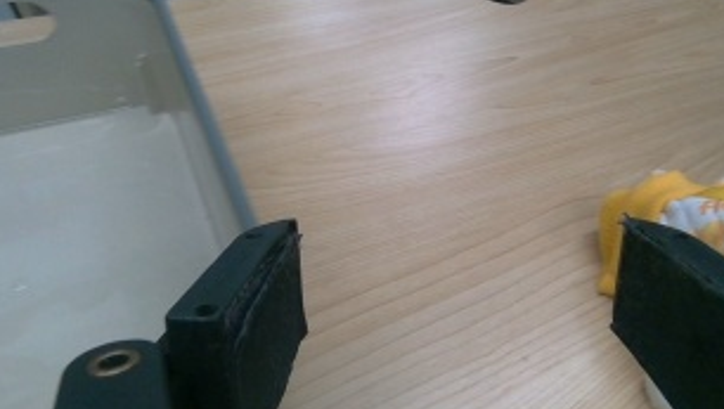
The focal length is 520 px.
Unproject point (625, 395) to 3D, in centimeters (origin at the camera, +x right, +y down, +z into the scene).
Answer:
(12.1, 8.8, 22.1)

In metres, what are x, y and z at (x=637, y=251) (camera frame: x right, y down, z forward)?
(0.051, 0.009, 0.090)

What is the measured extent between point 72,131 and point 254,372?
0.312 meters

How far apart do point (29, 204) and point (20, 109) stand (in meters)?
0.067

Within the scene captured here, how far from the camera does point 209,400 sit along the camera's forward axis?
0.069 m

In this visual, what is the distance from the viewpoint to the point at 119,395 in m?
0.060

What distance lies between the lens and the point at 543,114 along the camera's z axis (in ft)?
1.199

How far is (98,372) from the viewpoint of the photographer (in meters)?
0.064

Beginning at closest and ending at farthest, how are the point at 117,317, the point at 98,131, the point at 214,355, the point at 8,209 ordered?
the point at 214,355
the point at 117,317
the point at 8,209
the point at 98,131

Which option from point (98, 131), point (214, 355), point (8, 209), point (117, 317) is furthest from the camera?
point (98, 131)

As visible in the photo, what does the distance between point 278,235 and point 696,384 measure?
72 mm

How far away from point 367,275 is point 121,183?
0.499ft

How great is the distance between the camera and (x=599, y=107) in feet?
1.228

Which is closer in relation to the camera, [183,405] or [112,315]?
[183,405]

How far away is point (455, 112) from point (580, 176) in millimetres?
97

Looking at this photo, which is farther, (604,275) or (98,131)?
(98,131)

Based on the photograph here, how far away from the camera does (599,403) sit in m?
0.219

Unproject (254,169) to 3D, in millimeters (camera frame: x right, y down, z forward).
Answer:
(-64, -21, 318)

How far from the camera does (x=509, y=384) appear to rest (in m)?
0.225

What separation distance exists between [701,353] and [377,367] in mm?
172

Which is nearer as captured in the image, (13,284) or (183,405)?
(183,405)

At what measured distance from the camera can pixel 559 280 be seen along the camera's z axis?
266 millimetres

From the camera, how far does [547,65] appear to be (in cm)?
41.2
